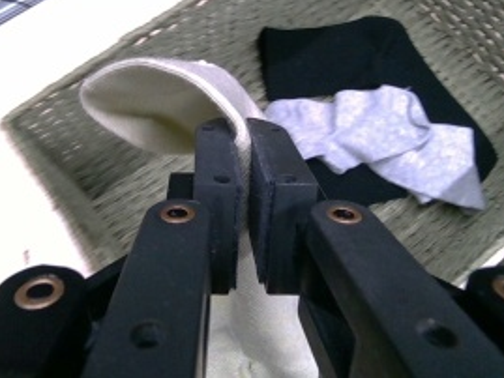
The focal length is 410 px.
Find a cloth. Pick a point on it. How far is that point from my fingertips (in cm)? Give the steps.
Where the fingertips would meet: pixel (246, 161), depth: about 11.2 cm
Cloth: pixel (371, 130), depth: about 34.5 cm
Forward = object depth - fingertip depth = 34.5 - 11.2 = 23.3 cm
Right of the fingertips: about 12.8 cm
Down from the fingertips: about -2.2 cm
Straight-line distance = sqrt(forward^2 + right^2 + down^2) = sqrt(23.3^2 + 12.8^2 + (-2.2)^2) = 26.7 cm
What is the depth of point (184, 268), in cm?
6.2
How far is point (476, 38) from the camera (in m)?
0.378
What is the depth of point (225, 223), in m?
0.087
